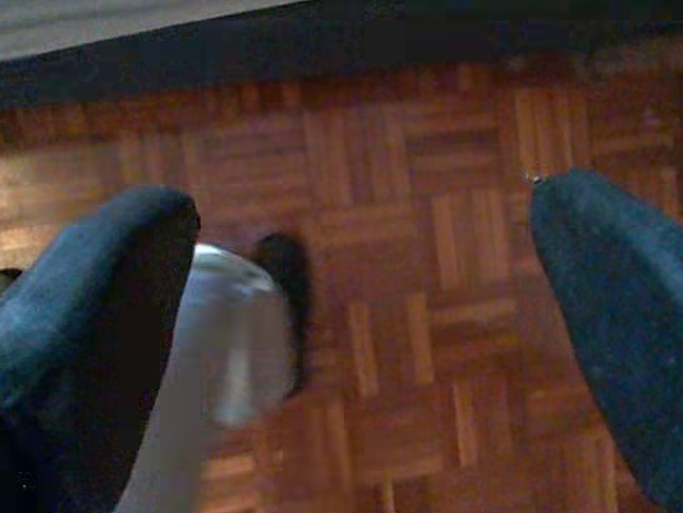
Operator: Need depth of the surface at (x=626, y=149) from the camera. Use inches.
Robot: Roughly 27.3 inches.
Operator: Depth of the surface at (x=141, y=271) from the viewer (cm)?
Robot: 7.5 centimetres from the camera.
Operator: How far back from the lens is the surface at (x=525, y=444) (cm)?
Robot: Depth: 73.4 centimetres.
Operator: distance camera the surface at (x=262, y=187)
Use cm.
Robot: Estimated at 65.5 centimetres.
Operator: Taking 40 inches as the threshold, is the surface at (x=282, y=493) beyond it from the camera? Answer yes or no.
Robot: no
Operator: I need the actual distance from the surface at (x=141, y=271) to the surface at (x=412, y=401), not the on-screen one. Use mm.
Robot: approx 676 millimetres
